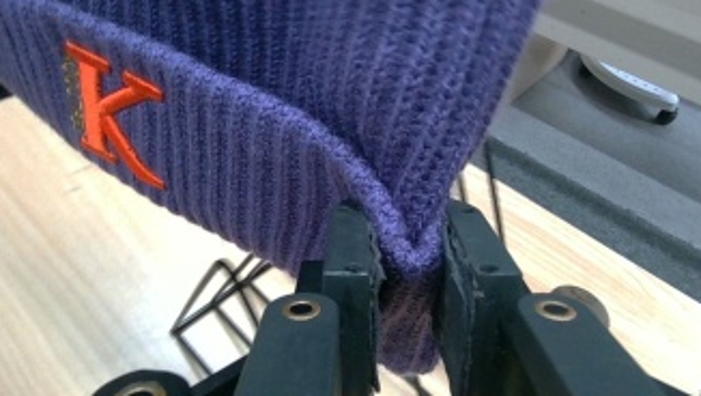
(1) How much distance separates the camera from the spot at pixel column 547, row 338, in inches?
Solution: Roughly 2.4 inches.
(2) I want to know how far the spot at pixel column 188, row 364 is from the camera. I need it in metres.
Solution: Roughly 0.314 metres from the viewpoint.
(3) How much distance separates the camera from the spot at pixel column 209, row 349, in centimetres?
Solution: 32.3 centimetres, roughly.
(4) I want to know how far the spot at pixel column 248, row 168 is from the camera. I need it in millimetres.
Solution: Somewhere near 100 millimetres.
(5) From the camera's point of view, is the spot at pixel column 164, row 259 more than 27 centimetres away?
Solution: yes
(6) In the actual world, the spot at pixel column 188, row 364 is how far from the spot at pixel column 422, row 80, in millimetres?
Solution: Best guess: 299 millimetres.
